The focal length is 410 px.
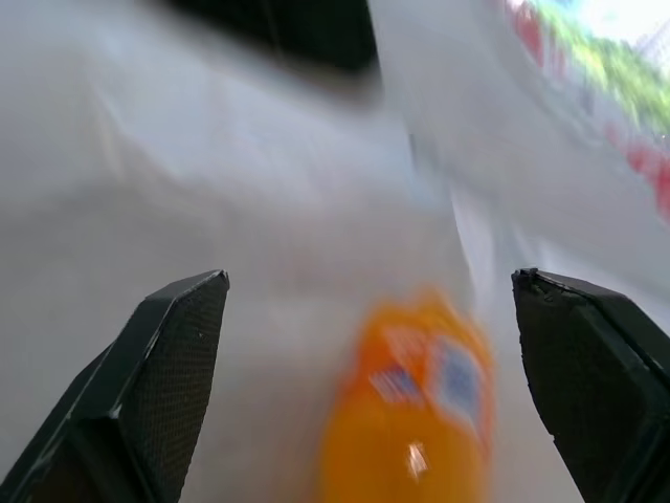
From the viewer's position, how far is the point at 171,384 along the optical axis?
70mm

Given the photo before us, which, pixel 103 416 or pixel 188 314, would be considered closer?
pixel 103 416

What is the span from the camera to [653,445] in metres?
0.058

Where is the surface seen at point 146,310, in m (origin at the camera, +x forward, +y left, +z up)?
(0.072, 0.032, -0.010)

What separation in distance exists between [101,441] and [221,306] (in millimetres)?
44

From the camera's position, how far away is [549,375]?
8.5cm

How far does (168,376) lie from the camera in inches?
2.73

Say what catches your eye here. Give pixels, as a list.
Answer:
- orange bottle (412, 418)

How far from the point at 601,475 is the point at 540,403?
0.083ft

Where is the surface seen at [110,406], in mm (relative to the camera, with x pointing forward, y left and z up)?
(57, 30, -21)

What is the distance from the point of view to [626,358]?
0.063 m

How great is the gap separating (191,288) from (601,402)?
76 mm

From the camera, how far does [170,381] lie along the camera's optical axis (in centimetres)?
7.0

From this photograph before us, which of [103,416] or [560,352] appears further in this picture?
[560,352]

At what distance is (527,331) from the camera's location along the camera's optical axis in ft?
0.308

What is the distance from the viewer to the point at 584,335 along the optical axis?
7.1 cm

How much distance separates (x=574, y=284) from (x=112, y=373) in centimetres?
8.4
